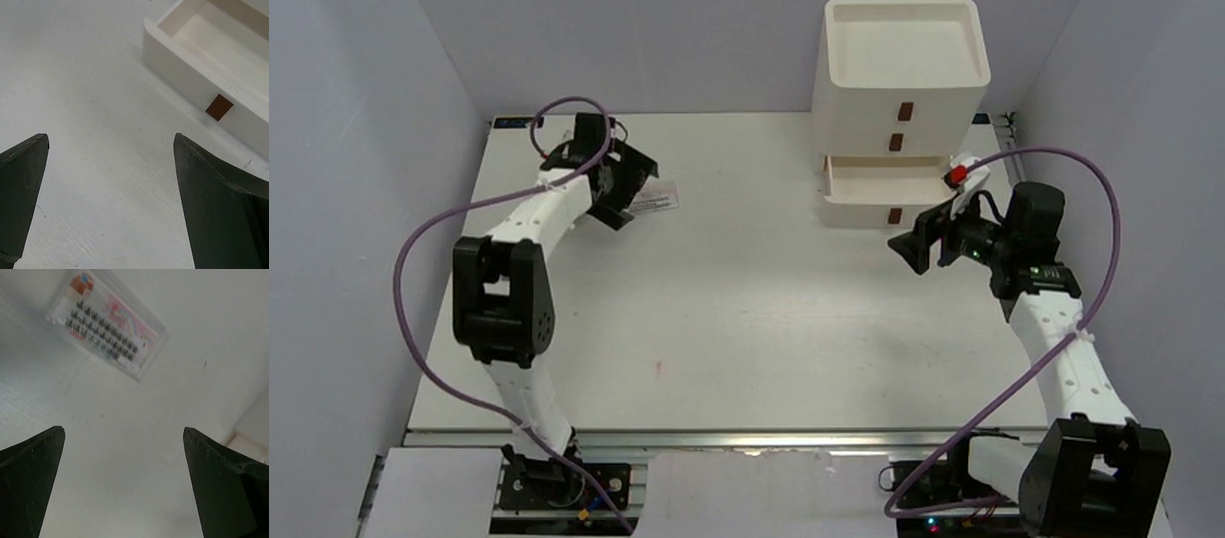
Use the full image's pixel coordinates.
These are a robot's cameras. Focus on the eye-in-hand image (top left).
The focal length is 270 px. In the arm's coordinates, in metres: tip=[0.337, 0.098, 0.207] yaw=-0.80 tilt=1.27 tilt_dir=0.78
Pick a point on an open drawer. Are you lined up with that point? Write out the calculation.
Open drawer: pixel (181, 71)
Where the gripper would land, going straight down: (120, 183)
Error right in the picture ≈ 0.074 m
Error up in the picture ≈ 0.125 m
Picture right, in the arm's axes = (cos(yaw), sin(yaw)) = (cos(-0.80), sin(-0.80)) = (0.697, -0.717)
Picture up, in the arm's axes = (-sin(yaw), cos(yaw)) = (0.717, 0.697)
Move = error right × picture right + error up × picture up = 0.074 × (0.697, -0.717) + 0.125 × (0.717, 0.697) = (0.141, 0.034) m
New position = tip + move = (0.337, 0.098) + (0.141, 0.034) = (0.478, 0.132) m
Distance to move = √(0.141² + 0.034²) = 0.145 m
Lined up (within 0.02 m)? 0.145 ≥ 0.02, so no
